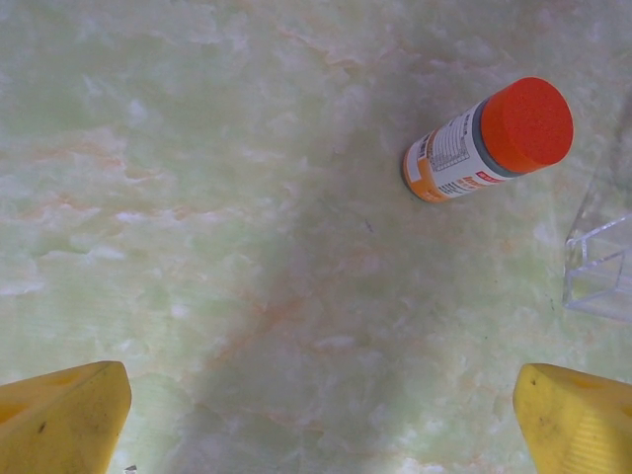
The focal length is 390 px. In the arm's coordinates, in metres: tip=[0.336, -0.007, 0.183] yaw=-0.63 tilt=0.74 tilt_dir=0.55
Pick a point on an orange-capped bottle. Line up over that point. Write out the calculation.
Orange-capped bottle: at (514, 133)
Spot straight below the gripper: (235, 321)
Error right in the picture ~ 0.132 m
Error up in the picture ~ 0.105 m
Picture right, in the arm's axes = (cos(yaw), sin(yaw)) = (cos(-0.63), sin(-0.63)) = (0.808, -0.589)
Picture up, in the arm's axes = (-sin(yaw), cos(yaw)) = (0.589, 0.808)
Move = error right * picture right + error up * picture up = 0.132 * (0.808, -0.589) + 0.105 * (0.589, 0.808) = (0.169, 0.007) m
New position = tip + move = (0.336, -0.007) + (0.169, 0.007) = (0.505, 0.000) m
Length of the move = sqrt(0.169**2 + 0.007**2) = 0.169 m
Already lined up (within 0.02 m)? 0.169 >= 0.02, so no
